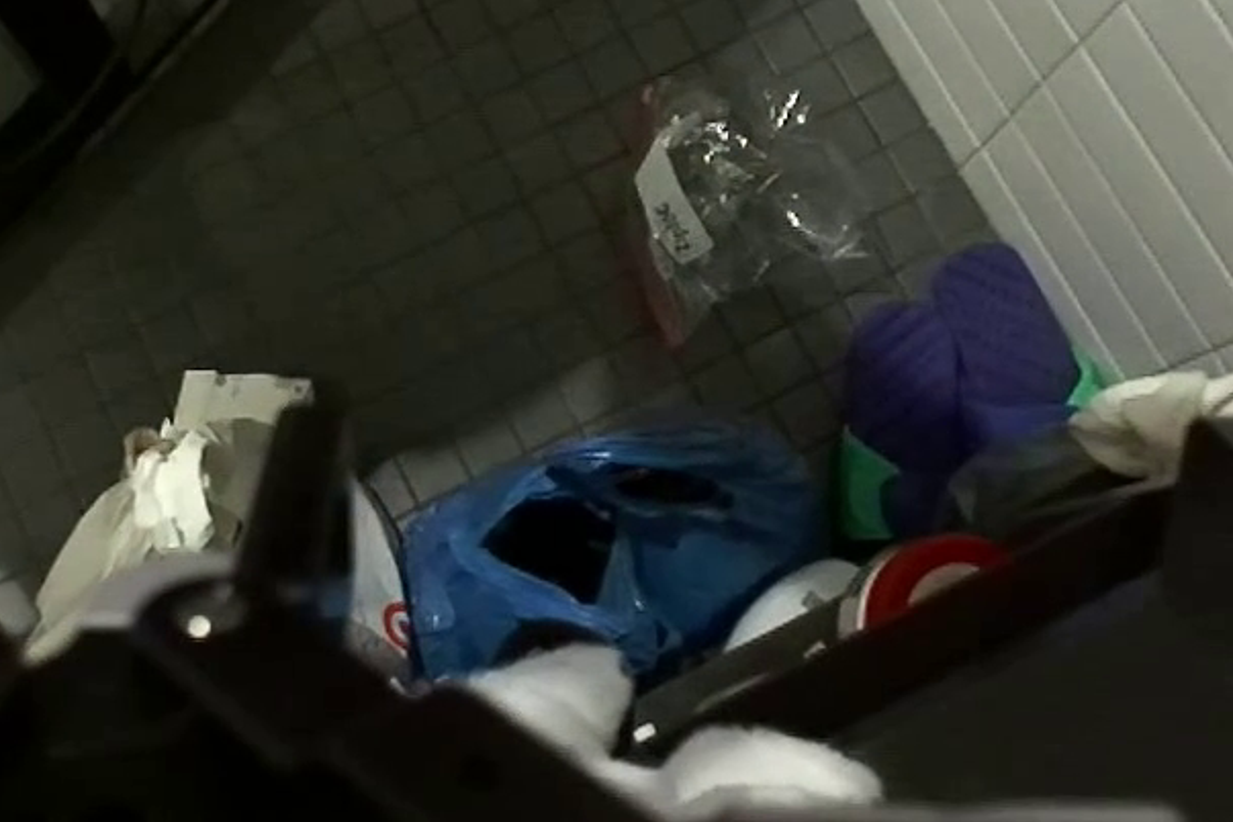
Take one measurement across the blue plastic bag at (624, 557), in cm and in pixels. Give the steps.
Real size ≈ 33.1 cm
Opposite edges: (408, 590), (821, 528)
Size in the image = √((821 − 408)² + (590 − 528)²) = 418 px
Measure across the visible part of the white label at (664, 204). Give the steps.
Real size ≈ 9.8 cm
Opposite edges: (643, 160), (693, 263)
Size in the image = √((693 − 643)² + (263 − 160)²) = 114 px
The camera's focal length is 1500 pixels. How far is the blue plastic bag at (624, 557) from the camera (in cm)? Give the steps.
Depth = focal length × real size ÷ size in the image = 1500 × 33.1 ÷ 418 = 118.8 cm
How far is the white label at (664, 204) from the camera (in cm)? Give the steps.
Depth = focal length × real size ÷ size in the image = 1500 × 9.8 ÷ 114 = 128.9 cm
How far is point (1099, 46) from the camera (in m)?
1.03
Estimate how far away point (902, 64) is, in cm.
135.4
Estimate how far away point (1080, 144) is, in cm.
111.8
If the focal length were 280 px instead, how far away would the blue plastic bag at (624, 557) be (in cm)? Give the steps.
Depth = focal length × real size ÷ size in the image = 280 × 33.1 ÷ 418 = 22.2 cm
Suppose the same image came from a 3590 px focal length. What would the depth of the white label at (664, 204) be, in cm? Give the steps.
Depth = focal length × real size ÷ size in the image = 3590 × 9.8 ÷ 114 = 308.6 cm
